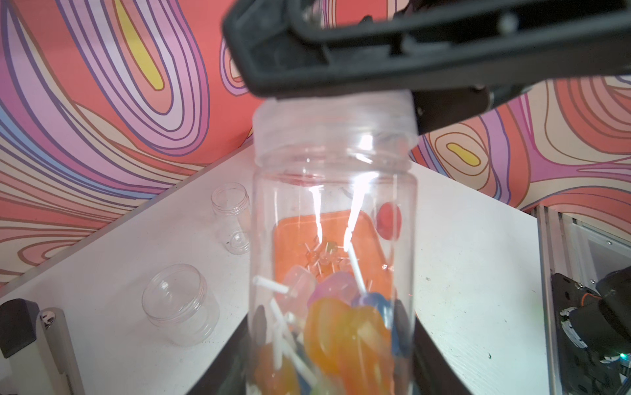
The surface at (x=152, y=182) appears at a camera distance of 48 centimeters.
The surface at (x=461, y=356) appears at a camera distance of 32 centimeters.
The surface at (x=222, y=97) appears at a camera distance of 53 centimeters.
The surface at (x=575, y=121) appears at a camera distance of 45 centimeters.
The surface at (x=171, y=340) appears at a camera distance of 30 centimeters.
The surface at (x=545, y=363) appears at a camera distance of 33 centimeters.
